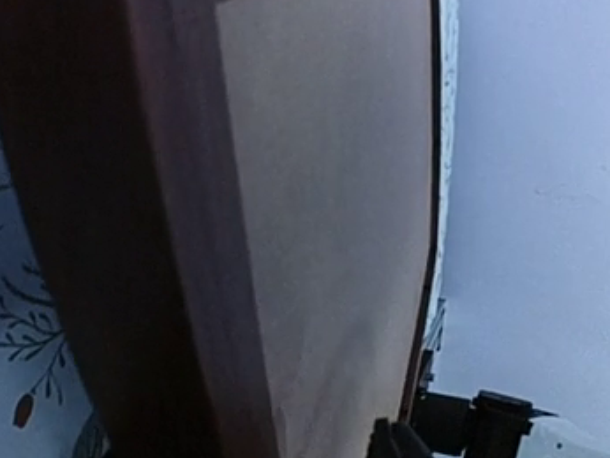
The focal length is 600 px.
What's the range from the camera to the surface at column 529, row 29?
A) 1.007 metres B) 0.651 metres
B
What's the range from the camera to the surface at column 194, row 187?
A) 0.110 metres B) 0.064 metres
B
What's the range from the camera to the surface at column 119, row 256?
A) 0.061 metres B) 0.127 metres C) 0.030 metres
A
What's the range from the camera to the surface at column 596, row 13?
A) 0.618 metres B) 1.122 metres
A
